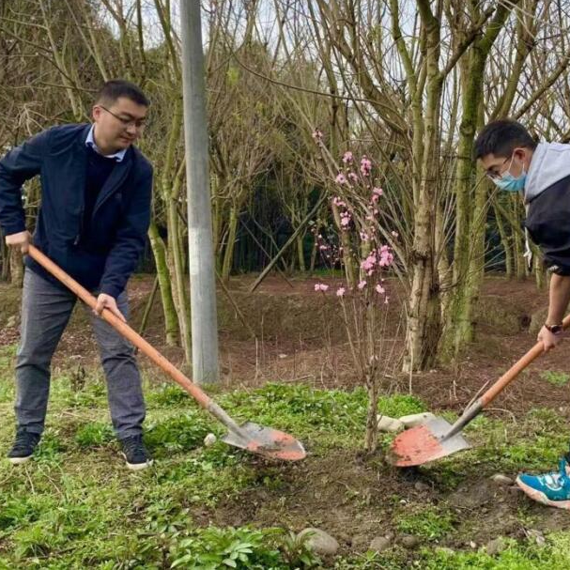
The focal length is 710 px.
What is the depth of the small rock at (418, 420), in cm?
423.8
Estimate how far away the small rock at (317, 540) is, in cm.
263.5
